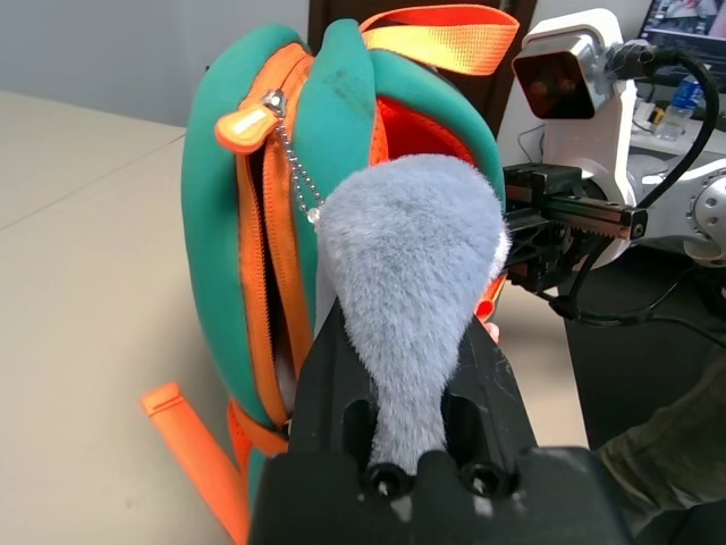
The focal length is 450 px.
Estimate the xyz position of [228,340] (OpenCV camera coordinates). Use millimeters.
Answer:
(-51, 24, 167)

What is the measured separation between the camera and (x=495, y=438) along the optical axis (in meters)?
0.073

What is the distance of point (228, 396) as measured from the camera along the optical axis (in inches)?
12.78

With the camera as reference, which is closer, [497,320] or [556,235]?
[556,235]

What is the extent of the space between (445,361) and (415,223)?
30mm

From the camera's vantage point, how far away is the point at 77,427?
0.283m

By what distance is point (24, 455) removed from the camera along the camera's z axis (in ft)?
0.859

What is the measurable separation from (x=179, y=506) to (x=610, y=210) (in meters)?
0.280

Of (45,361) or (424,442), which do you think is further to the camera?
(45,361)

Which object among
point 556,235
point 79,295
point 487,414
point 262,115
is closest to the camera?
point 487,414

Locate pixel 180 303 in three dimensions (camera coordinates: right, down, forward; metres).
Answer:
(-0.165, 0.024, 0.396)

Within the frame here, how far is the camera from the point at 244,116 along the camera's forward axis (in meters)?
0.151

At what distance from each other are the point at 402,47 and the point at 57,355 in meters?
0.320

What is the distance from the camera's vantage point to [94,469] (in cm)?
26.2

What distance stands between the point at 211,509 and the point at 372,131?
226mm

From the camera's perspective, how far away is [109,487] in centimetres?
25.5

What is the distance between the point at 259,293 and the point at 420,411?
0.313 ft

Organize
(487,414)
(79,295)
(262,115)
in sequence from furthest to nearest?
(79,295) → (262,115) → (487,414)

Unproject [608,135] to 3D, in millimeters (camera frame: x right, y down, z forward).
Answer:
(130, -76, 239)

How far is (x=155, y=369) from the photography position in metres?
0.332

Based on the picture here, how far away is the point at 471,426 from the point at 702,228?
0.949 ft

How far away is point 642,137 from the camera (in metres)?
1.422

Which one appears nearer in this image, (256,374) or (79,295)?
(256,374)
